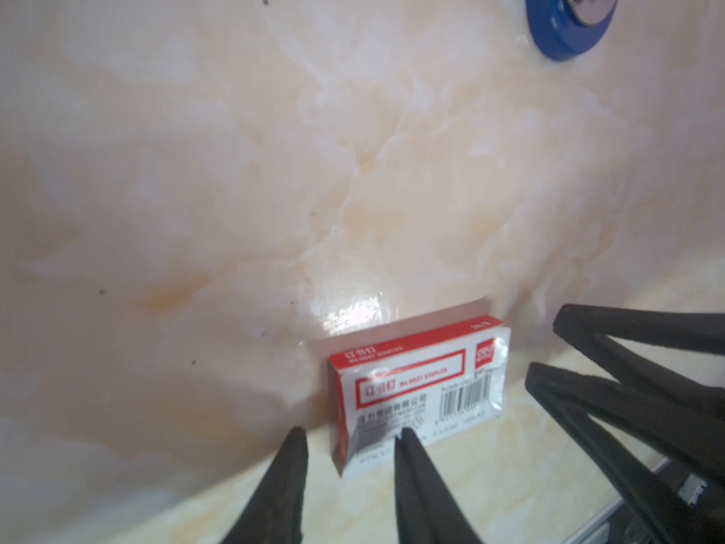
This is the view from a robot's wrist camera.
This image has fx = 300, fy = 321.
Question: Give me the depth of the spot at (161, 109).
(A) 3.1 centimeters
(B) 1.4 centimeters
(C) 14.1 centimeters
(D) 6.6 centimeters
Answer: (D) 6.6 centimeters

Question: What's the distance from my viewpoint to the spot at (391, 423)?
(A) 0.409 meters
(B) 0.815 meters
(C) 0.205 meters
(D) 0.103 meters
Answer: (D) 0.103 meters

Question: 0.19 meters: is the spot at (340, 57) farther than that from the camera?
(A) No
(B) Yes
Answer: (A) No

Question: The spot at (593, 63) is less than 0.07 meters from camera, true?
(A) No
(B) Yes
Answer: (A) No

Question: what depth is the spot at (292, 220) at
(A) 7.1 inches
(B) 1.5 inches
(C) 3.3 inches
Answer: (C) 3.3 inches

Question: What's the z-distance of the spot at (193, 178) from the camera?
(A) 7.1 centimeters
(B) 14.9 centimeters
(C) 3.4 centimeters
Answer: (A) 7.1 centimeters

